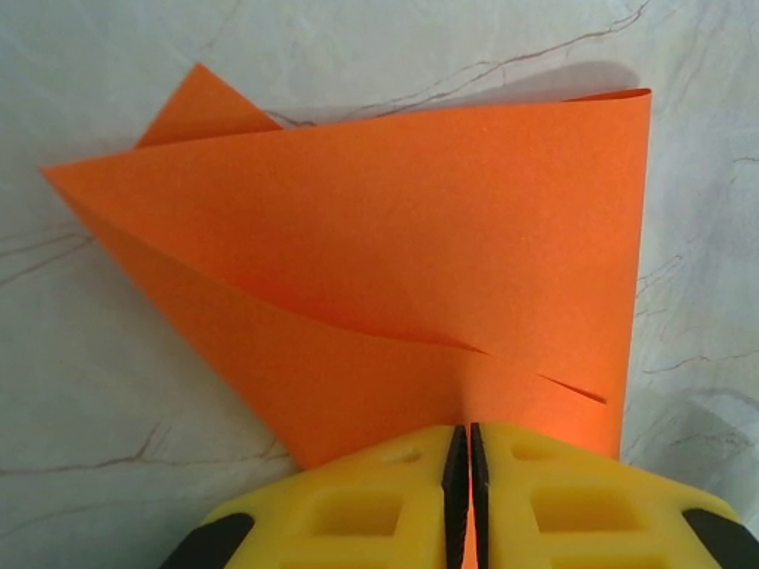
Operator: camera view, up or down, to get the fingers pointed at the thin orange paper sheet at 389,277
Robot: up
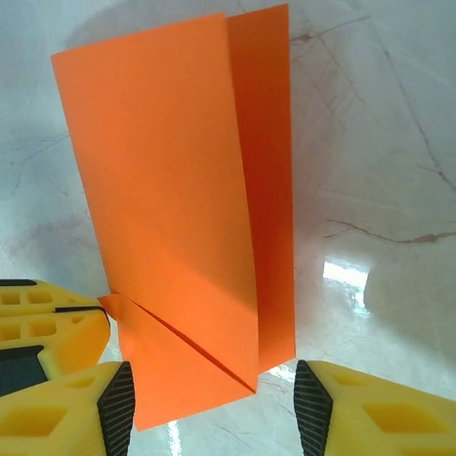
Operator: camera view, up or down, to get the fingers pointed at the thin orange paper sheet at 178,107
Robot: up
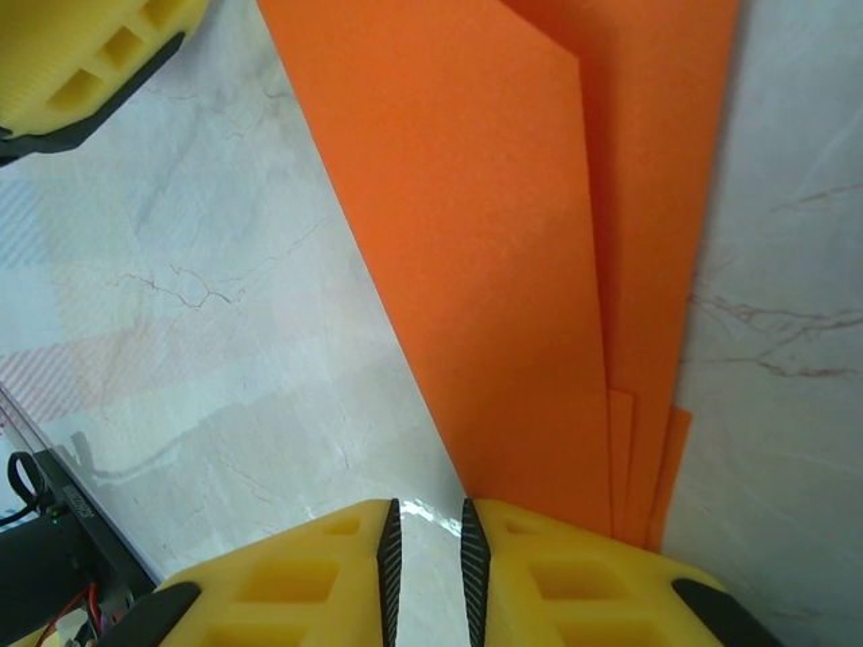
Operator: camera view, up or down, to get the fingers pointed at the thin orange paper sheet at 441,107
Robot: up
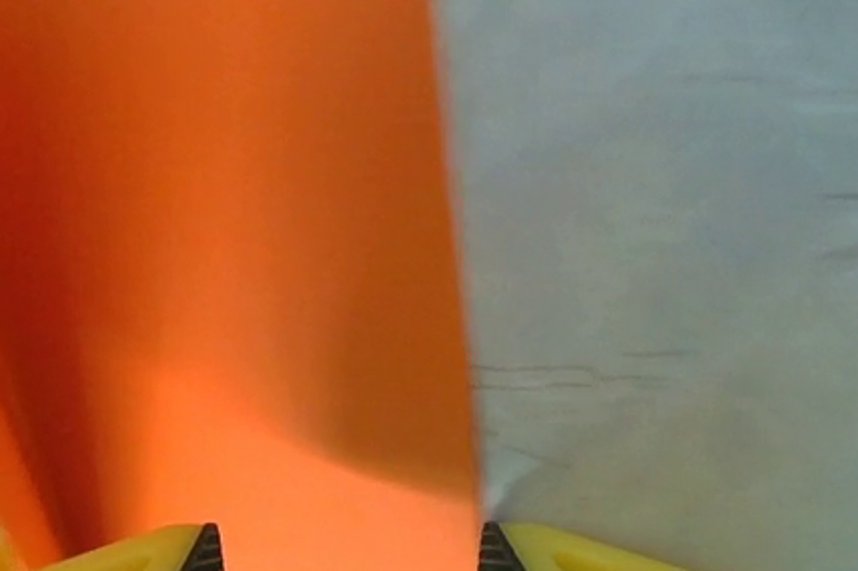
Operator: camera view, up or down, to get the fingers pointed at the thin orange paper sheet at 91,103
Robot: up
